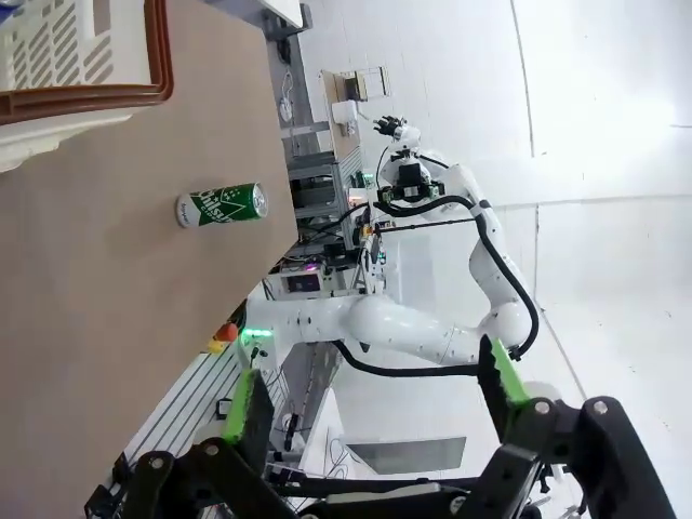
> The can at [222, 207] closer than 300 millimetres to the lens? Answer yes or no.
no
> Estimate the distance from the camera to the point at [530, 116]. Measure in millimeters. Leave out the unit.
3518
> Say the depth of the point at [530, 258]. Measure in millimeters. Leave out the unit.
4191
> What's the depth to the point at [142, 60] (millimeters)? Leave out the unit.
210
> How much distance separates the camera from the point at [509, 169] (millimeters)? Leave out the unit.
3831
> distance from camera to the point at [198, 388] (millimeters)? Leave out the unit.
776
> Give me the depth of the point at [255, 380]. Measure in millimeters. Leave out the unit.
127
